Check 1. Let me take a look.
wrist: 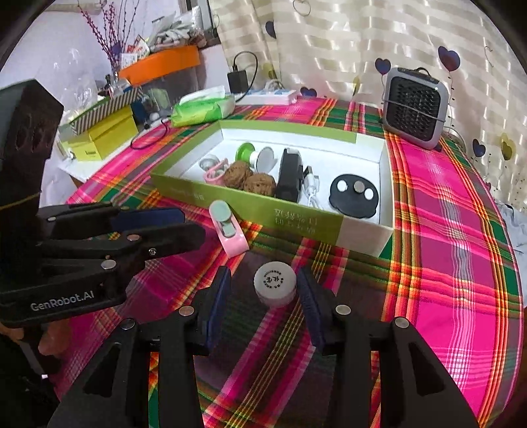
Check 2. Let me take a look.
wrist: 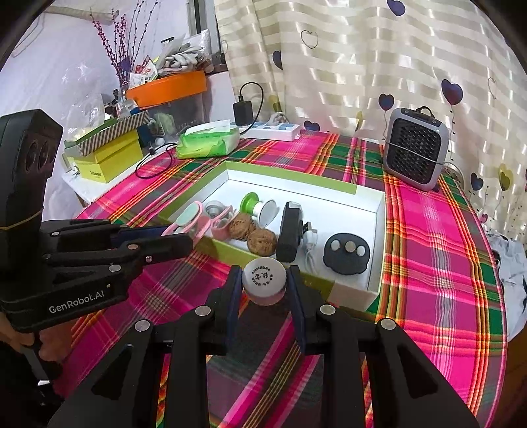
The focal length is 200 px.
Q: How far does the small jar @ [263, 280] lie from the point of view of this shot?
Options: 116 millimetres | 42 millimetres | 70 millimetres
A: 116 millimetres
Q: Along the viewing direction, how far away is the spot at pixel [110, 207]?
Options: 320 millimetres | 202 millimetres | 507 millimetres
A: 320 millimetres
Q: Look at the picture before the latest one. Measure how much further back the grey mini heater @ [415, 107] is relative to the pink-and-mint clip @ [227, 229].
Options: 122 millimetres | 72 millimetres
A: 72 millimetres
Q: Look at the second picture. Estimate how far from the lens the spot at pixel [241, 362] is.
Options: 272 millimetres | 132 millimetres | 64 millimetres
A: 132 millimetres
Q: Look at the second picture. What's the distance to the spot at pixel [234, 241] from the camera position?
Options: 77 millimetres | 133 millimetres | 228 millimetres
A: 228 millimetres
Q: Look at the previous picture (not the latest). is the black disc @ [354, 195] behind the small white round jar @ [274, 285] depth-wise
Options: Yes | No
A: Yes
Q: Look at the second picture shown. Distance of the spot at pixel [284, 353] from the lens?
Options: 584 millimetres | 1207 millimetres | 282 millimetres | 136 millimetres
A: 136 millimetres
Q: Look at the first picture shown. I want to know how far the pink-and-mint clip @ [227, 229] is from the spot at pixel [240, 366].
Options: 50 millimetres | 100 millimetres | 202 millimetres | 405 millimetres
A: 100 millimetres
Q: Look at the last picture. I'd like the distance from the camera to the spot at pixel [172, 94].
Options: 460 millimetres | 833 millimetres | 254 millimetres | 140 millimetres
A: 460 millimetres
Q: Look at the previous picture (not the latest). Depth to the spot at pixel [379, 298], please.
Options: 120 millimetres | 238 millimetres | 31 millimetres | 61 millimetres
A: 120 millimetres
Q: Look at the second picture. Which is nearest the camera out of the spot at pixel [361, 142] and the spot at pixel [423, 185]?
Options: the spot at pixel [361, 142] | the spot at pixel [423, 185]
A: the spot at pixel [423, 185]
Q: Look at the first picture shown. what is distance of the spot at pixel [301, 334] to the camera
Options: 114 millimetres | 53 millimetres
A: 114 millimetres
